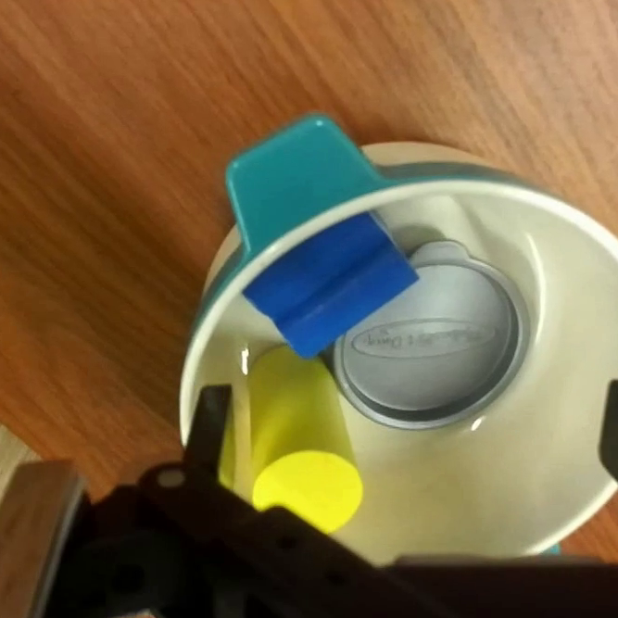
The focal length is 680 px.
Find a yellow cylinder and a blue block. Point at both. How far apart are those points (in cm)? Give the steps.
Yellow cylinder: pixel (309, 487), depth: about 17.9 cm
Blue block: pixel (330, 285), depth: about 17.7 cm
Offset in the image plane: about 5.3 cm
Depth offset = 17.9 - 17.7 = 0.2 cm
Distance = sqrt(offset in the image plane^2 + depth offset^2) = sqrt(5.3^2 + 0.2^2) = 5.3 cm
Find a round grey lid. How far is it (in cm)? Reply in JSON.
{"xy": [432, 343], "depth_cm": 22.2}
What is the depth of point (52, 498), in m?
0.11
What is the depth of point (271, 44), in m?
0.19
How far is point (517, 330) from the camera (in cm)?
21.9
